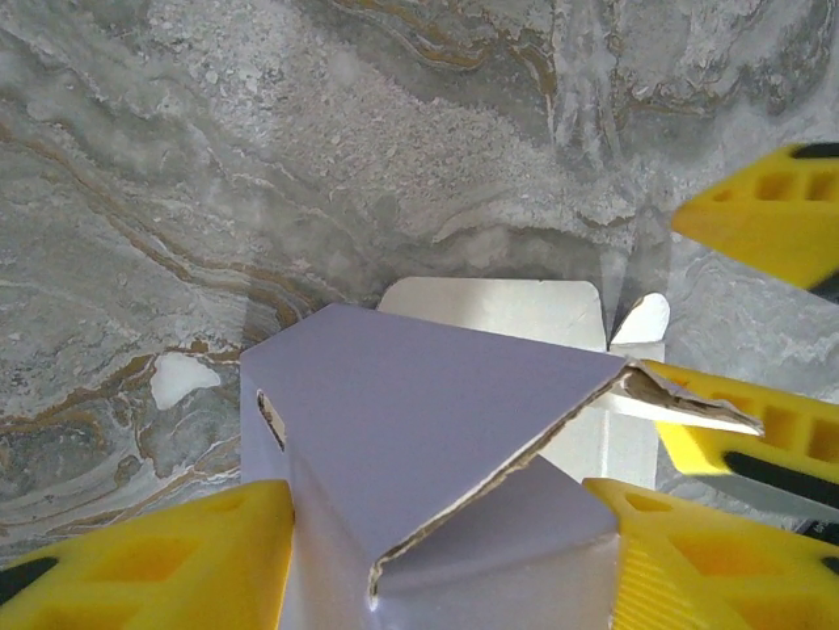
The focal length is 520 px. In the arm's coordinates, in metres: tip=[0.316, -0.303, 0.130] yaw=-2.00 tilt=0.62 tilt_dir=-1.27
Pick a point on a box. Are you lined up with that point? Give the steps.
Box: pixel (420, 420)
Going straight down, the gripper lands at: (433, 509)
Error right in the image: about -0.005 m
Error up in the image: about 0.018 m
Image right, in the arm's axes = (cos(yaw), sin(yaw)) = (cos(-2.00), sin(-2.00)) = (-0.416, -0.909)
Image up, in the arm's axes = (-sin(yaw), cos(yaw)) = (0.909, -0.416)
Move = error right * image right + error up * image up = -0.005 * (-0.416, -0.909) + 0.018 * (0.909, -0.416) = (0.018, -0.003) m
Target = tip + move = (0.316, -0.303) + (0.018, -0.003) = (0.334, -0.306) m
Length of the move = sqrt(0.018^2 + (-0.003)^2) = 0.018 m
Lined up (within 0.02 m)? 0.018 < 0.02, so yes
